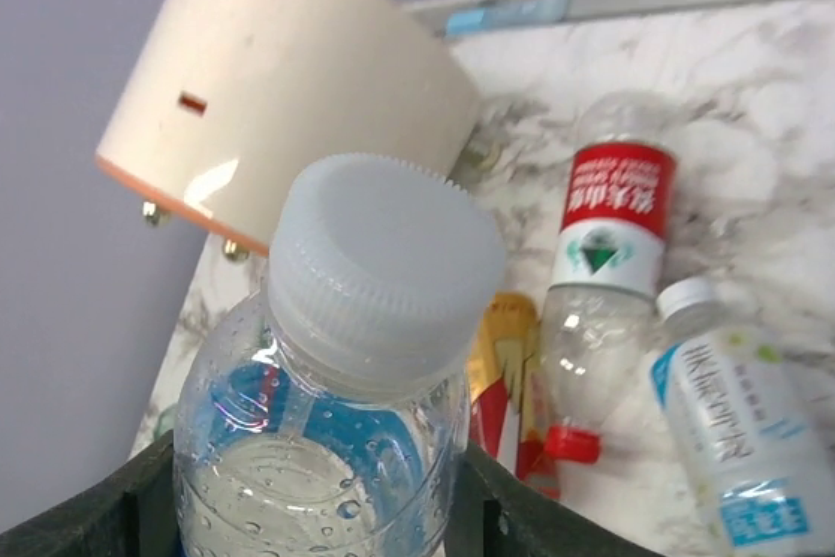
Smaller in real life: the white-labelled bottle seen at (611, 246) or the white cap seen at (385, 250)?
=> The white cap.
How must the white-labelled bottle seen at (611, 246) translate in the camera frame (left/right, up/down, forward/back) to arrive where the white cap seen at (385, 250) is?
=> 5.9 inches left, then 2.0 inches down, then 11.2 inches back.
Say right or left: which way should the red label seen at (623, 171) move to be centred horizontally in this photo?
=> Left.
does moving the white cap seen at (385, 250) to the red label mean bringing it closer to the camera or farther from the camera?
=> Farther.
